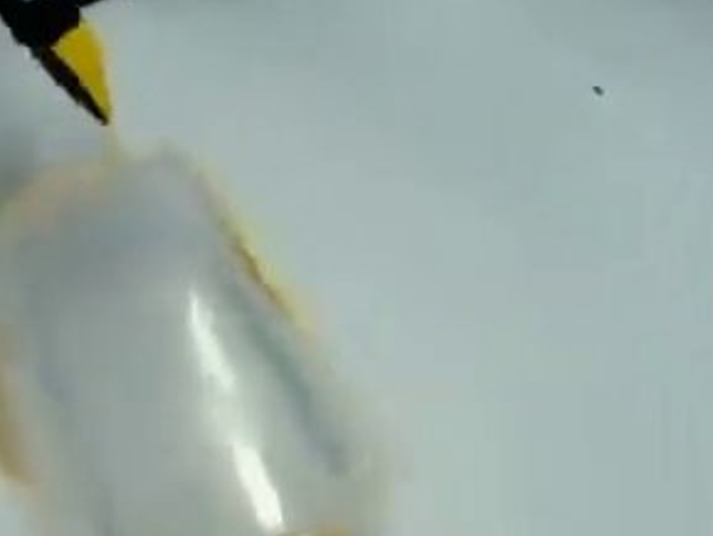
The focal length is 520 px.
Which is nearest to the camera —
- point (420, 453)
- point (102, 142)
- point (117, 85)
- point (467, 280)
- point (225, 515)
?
point (225, 515)

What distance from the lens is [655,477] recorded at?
0.696 feet

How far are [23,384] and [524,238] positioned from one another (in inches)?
10.95

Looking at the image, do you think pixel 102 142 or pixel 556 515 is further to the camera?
pixel 102 142

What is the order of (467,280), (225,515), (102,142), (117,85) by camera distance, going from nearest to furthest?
1. (225,515)
2. (467,280)
3. (102,142)
4. (117,85)

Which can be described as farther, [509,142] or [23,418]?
[509,142]

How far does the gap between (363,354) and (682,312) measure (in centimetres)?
19.6

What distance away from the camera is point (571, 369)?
0.241 metres

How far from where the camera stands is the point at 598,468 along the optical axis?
0.214m

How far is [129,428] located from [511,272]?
8.11 inches

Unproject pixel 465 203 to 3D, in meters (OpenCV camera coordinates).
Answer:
(0.063, -0.037, 0.295)

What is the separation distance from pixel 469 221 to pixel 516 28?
254 mm

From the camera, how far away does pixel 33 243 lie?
0.266 meters

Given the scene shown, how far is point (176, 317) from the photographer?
0.797 feet

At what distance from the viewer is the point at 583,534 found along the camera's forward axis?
0.644ft

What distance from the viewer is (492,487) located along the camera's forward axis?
0.679 ft

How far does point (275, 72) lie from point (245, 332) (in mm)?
211

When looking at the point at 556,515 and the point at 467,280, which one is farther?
the point at 467,280

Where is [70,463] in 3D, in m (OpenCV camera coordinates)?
(-0.127, 0.087, 0.197)

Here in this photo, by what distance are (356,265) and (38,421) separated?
6.95 inches

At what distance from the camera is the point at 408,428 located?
220mm

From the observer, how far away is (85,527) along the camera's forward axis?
0.182 metres

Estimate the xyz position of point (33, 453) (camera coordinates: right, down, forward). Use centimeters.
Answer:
(-14.8, 8.5, 19.7)
